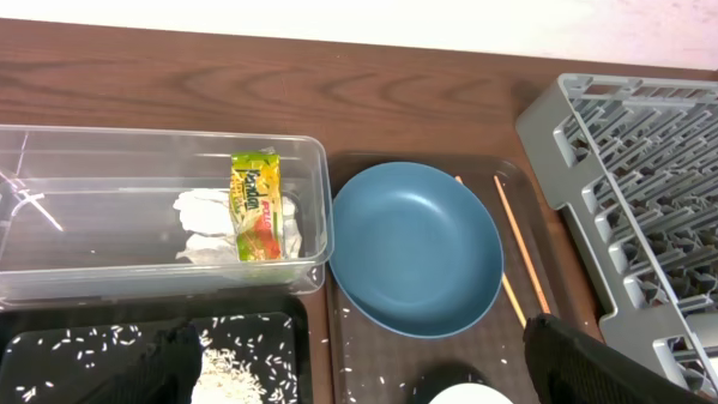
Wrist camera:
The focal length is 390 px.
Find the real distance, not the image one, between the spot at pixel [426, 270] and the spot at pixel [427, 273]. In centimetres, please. The distance is about 0.4 cm.
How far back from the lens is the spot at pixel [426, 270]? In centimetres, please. That's 45.6 cm.
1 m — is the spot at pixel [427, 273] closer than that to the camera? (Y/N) Y
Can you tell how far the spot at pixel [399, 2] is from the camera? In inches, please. Estimated at 22.3 in.
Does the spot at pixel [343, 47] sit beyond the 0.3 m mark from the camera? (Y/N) Y
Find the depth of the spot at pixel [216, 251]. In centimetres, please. Estimated at 39.1 cm.
